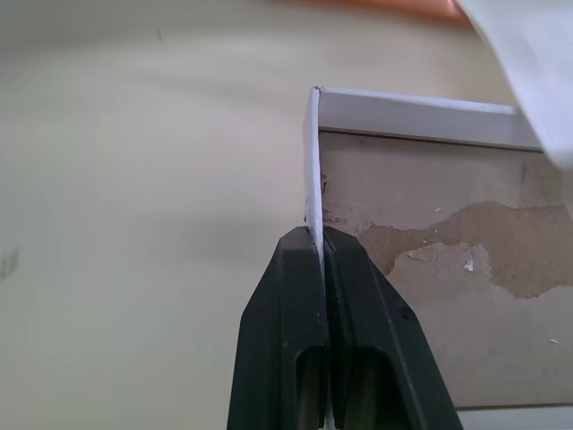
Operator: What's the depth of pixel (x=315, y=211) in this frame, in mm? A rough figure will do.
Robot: 90 mm
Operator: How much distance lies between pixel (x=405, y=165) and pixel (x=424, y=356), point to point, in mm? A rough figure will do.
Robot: 73 mm
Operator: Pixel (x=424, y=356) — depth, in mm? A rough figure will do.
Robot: 58 mm
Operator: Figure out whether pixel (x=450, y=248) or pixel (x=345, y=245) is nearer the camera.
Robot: pixel (x=345, y=245)
